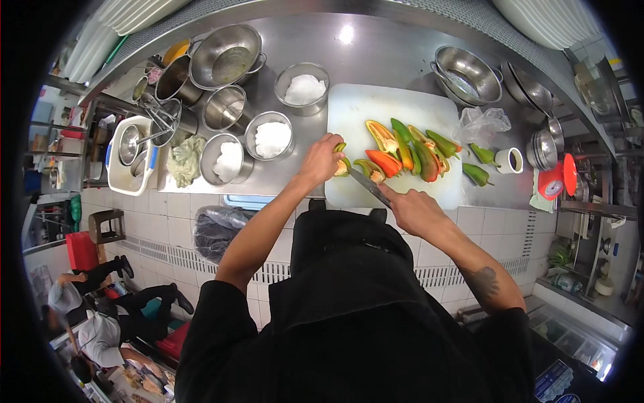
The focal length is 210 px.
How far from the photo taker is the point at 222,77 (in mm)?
467

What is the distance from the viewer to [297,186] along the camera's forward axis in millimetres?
386

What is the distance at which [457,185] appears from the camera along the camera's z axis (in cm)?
52.4

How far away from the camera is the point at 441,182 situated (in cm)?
52.4

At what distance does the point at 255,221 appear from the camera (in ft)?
1.138

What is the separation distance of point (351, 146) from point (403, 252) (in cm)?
29.0

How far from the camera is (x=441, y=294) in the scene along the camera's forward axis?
145.8 centimetres

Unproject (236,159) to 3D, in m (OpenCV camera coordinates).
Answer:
(-0.282, -0.131, 0.516)

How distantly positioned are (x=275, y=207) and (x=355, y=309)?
24.2 cm

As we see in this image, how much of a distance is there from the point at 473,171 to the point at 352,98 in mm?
406

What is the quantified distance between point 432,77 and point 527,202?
596 mm

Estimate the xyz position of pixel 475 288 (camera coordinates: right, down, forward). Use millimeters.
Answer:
(234, 139, 278)

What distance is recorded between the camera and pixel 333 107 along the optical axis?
507 millimetres

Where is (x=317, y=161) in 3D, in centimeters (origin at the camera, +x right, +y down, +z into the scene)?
(-4.1, -9.0, 40.1)

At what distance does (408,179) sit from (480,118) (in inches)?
10.21

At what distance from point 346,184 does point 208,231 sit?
0.839 metres

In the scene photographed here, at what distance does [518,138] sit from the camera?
0.551 m

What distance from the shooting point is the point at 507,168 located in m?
0.497
